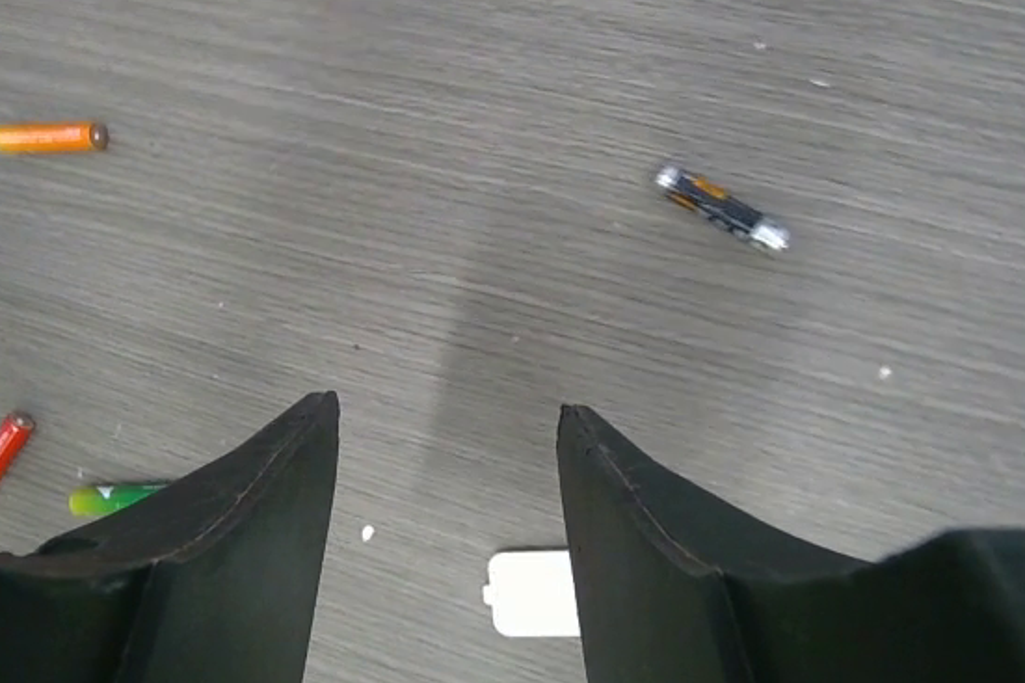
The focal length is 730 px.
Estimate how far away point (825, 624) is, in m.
0.05
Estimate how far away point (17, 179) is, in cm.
27.5
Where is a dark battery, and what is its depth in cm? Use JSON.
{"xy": [685, 188], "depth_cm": 22.0}
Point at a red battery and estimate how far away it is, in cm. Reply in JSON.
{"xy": [6, 441], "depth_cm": 26.7}
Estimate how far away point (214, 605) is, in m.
0.07
